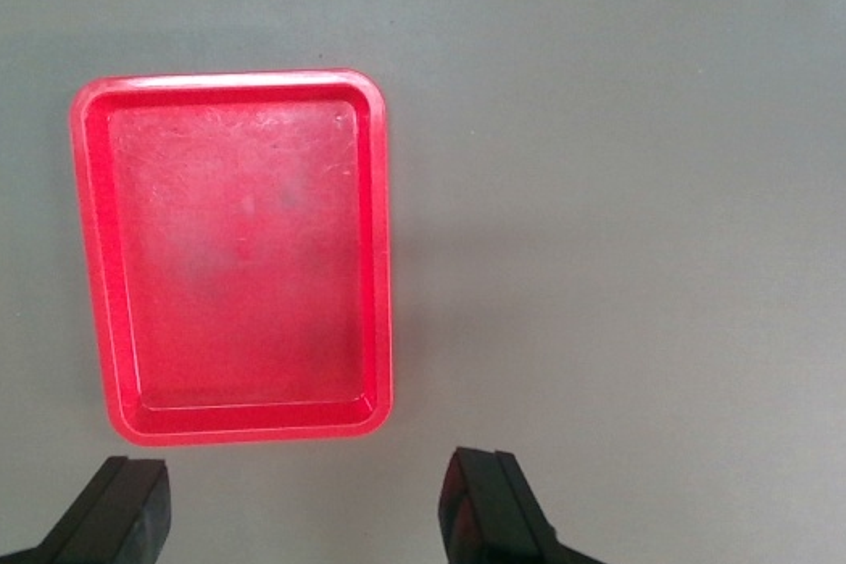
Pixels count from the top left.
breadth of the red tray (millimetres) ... 260
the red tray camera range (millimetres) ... 561
